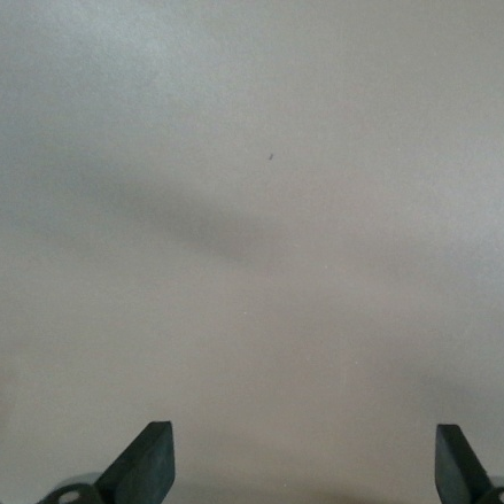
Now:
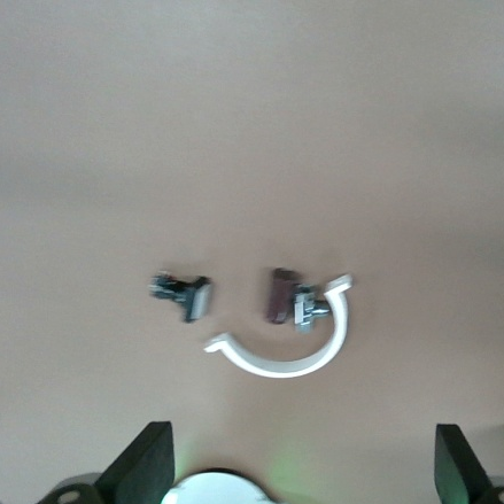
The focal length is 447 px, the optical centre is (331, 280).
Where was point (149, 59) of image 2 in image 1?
out of view
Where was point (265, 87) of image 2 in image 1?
out of view
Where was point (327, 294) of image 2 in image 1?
out of view
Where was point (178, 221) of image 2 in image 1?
out of view
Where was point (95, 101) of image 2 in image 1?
out of view
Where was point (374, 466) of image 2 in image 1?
out of view
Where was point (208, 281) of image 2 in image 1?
out of view
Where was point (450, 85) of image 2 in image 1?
[131, 159]
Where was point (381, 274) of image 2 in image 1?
[17, 377]
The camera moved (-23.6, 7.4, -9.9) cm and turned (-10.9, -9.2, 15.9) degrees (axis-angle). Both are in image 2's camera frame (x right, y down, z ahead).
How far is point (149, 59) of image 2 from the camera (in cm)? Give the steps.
Same point in image 1: out of view, so can't triangulate
Estimated depth ≈ 42.5 cm
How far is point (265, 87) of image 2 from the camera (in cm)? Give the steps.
Same point in image 1: out of view, so can't triangulate
Estimated depth ≈ 43.3 cm
